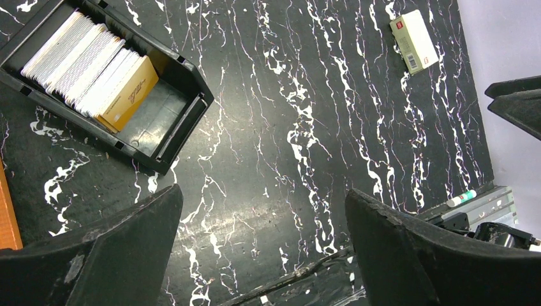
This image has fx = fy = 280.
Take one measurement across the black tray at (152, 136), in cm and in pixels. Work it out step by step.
True size ≈ 11.7 cm
Edges: (76, 124), (136, 26)
Apparent size = √((136 − 76)² + (124 − 26)²) = 115 px
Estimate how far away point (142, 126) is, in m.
0.352
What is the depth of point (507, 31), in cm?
61.1
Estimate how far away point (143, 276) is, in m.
0.103
